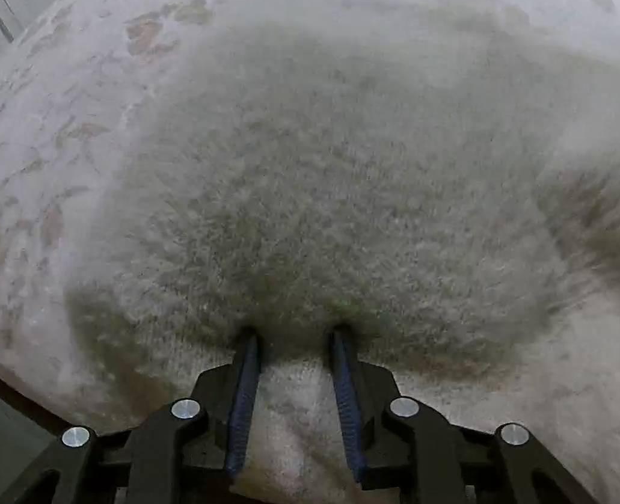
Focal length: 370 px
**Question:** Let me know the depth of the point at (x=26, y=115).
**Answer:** 29.5 cm.

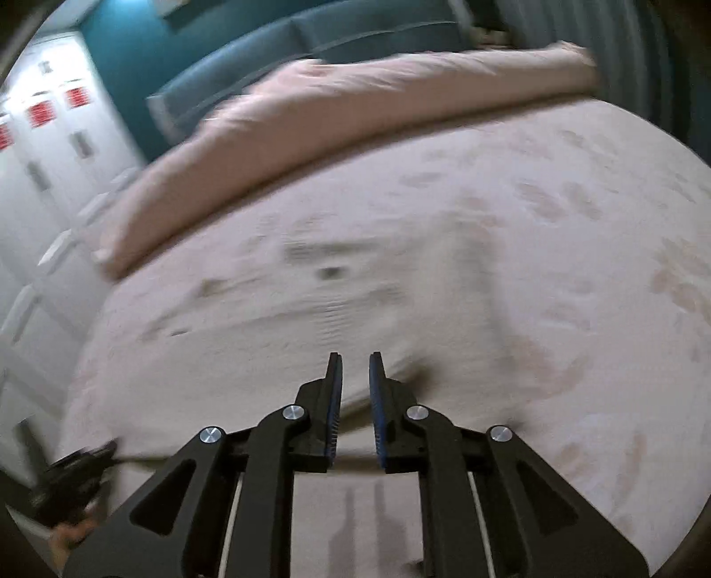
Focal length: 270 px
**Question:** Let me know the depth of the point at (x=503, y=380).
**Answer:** 15.4 cm.

